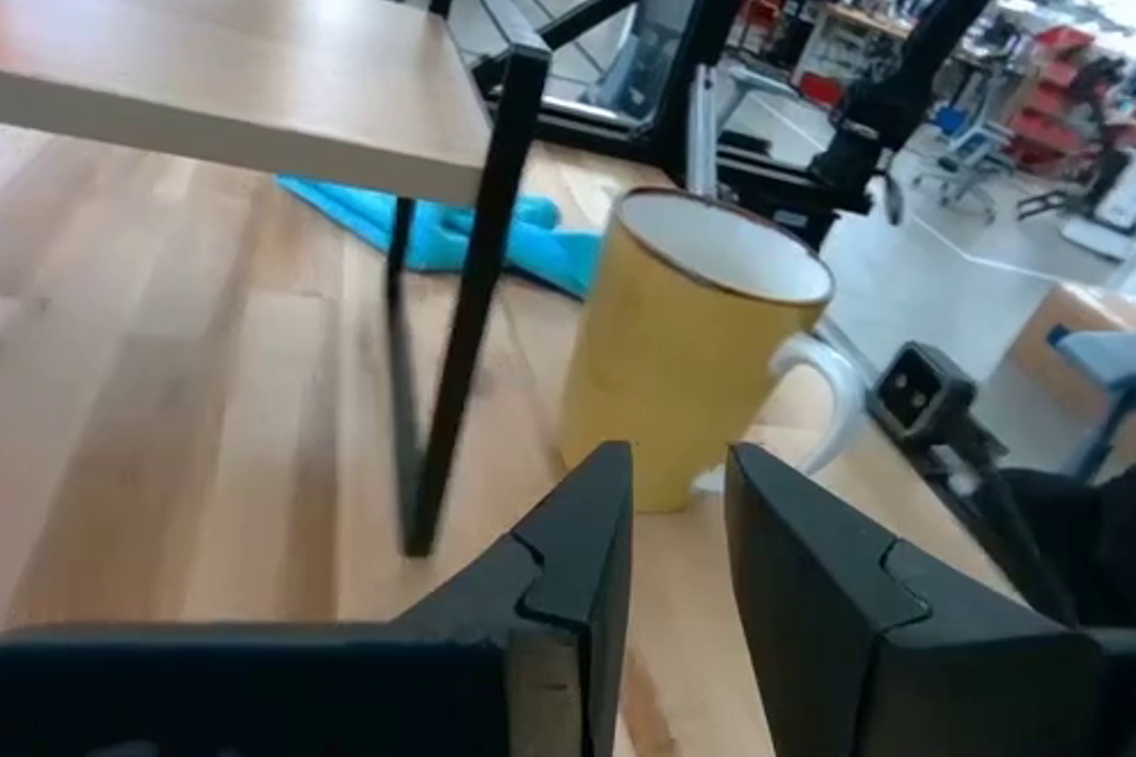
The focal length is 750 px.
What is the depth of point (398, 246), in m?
0.412
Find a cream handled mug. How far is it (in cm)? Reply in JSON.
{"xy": [691, 345], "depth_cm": 27.7}
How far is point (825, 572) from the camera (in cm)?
6.7
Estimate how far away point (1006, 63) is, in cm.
396.5
